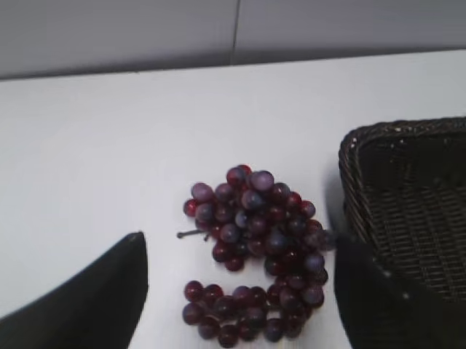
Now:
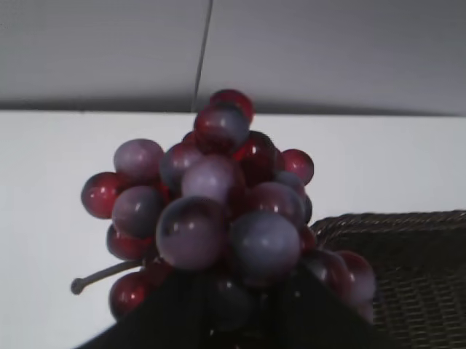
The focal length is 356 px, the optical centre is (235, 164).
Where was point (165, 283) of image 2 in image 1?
on the gripper
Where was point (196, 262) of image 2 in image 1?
on the gripper
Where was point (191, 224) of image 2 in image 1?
moved
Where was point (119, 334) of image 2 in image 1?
on the gripper
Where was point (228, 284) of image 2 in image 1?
moved
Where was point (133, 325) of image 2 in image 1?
on the gripper
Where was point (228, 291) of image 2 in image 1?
moved
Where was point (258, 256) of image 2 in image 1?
moved
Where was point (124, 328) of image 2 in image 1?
on the gripper
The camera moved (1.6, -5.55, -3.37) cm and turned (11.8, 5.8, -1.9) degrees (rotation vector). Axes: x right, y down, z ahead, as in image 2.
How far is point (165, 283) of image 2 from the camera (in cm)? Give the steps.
Same point in image 1: it moves with the camera, so can't triangulate
Depth by eye ~ 8.5 cm
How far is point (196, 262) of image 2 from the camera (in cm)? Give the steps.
Same point in image 1: it moves with the camera, so can't triangulate
Depth by eye ~ 8.1 cm
